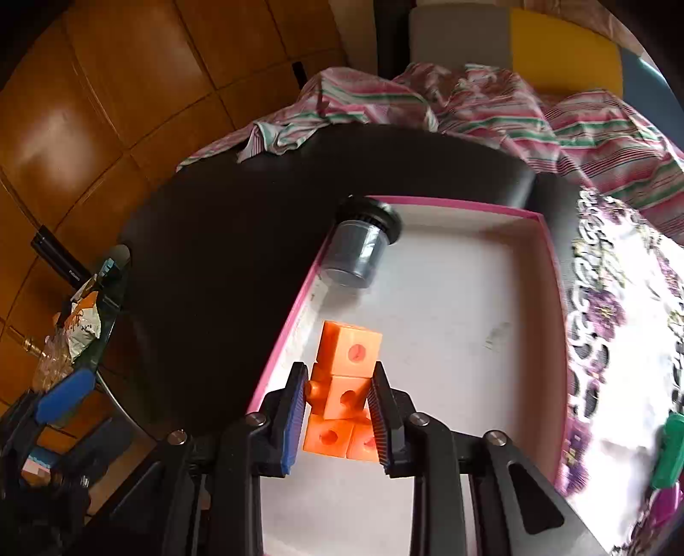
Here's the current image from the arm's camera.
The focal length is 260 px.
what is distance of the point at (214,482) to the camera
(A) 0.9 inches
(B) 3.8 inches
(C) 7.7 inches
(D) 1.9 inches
D
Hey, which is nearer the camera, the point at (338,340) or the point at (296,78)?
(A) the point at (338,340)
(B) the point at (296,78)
A
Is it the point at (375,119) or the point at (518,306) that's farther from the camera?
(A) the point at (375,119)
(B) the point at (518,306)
A
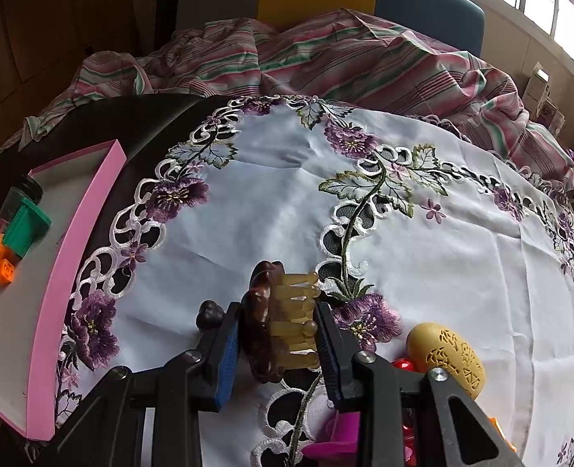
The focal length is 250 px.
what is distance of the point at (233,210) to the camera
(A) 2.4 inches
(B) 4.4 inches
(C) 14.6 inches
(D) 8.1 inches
D
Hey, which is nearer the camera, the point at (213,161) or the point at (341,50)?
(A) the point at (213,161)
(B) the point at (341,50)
A
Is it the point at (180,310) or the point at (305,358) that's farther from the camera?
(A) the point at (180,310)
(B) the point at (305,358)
A
